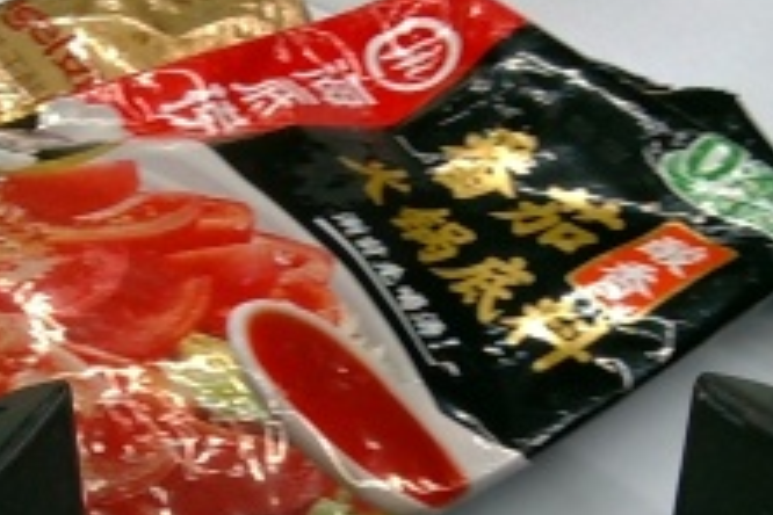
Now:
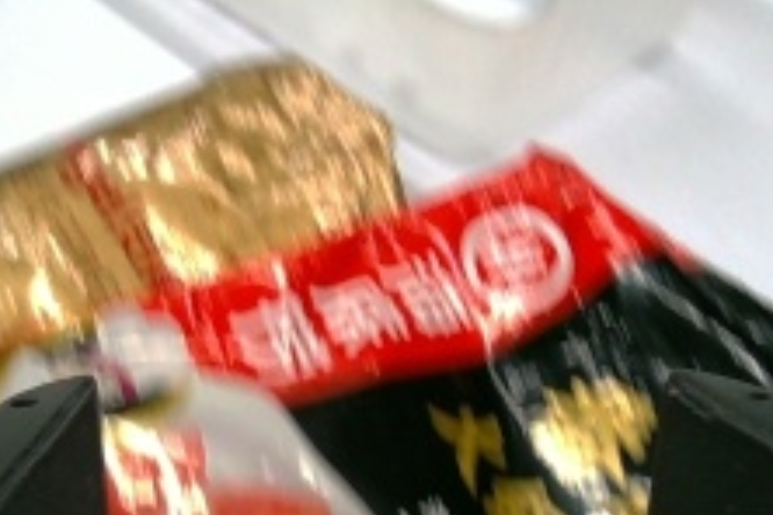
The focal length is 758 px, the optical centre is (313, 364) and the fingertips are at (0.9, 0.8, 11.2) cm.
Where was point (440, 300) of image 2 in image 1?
[345, 87]
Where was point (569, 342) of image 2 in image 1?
[462, 106]
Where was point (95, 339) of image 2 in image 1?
[40, 122]
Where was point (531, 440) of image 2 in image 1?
[430, 175]
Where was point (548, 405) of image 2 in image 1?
[445, 154]
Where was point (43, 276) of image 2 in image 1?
out of view
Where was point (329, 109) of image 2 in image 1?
out of view
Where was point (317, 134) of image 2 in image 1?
out of view
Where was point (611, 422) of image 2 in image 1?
[500, 159]
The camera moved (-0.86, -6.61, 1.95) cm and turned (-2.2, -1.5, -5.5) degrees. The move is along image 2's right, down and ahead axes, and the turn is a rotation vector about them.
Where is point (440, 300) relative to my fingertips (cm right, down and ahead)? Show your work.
In image 1: (345, 87)
Lens distortion: small
Corrected for the turn = (345, 87) rotated by (2.2, 1.5, 5.5) degrees = (394, 58)
Parallax in y = 58 - 300 = -242 px
Pixels from centre = 58 - 364 = -306 px
Depth = (focal length * move down - pixels from centre * move ahead) / parallax = (758 * (-6.61) - (-306) * 1.95) / (-242) = (-5010.38 - (-596.7)) / (-242) = -4413.68 / (-242) = 18.2 cm
Right of the camera = (x - centre x) * depth / focal length = (440 - 313) * 18.2 / 758 = 3.0 cm
Down from the camera = (y - centre y) * depth / focal length = (300 - 364) * 18.2 / 758 = -1.5 cm
Offset = (right, down, depth) - fingertips = (3.0, -1.5, 18.2) - (0.9, 0.8, 11.2) = (2.1, -2.3, 7.0) cm
Between the fingers? no
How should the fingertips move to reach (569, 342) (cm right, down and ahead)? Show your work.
In image 1: (462, 106)
Lens distortion: small
Corrected for the turn = (462, 106) rotated by (2.2, 1.5, 5.5) degrees = (511, 88)
Parallax in y = 88 - 342 = -254 px
Pixels from centre = 88 - 364 = -276 px
Depth = (focal length * move down - pixels from centre * move ahead) / parallax = (758 * (-6.61) - (-276) * 1.95) / (-254) = (-5010.38 - (-538.2)) / (-254) = -4472.18 / (-254) = 17.6 cm
Right of the camera = (x - centre x) * depth / focal length = (569 - 313) * 17.6 / 758 = 5.9 cm
Down from the camera = (y - centre y) * depth / focal length = (342 - 364) * 17.6 / 758 = -0.5 cm
Offset = (right, down, depth) - fingertips = (5.9, -0.5, 17.6) - (0.9, 0.8, 11.2) = (5.0, -1.3, 6.4) cm
Between the fingers? no
